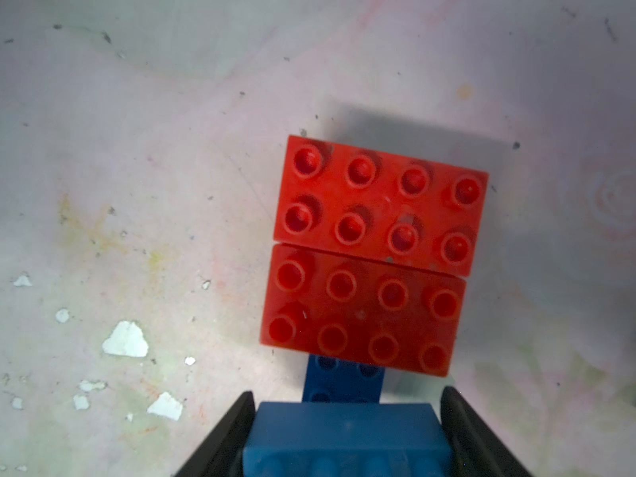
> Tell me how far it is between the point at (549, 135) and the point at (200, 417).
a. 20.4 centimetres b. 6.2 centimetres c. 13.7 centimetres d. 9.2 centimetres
a
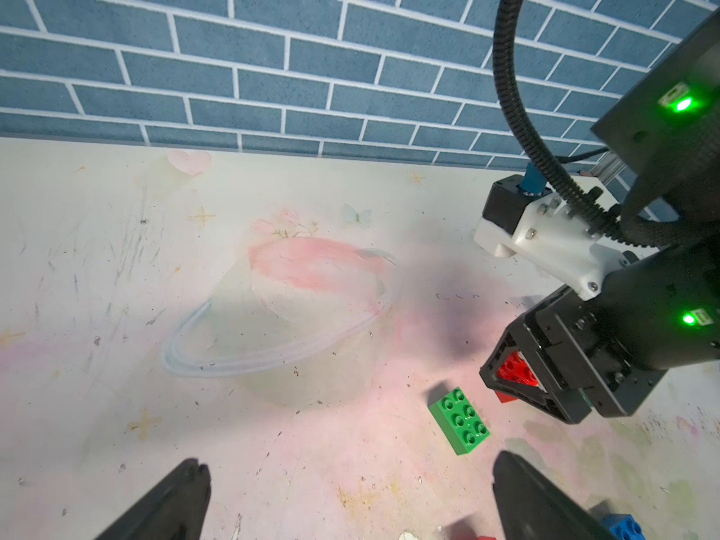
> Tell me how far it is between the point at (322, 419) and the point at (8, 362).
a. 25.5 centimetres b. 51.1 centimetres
a
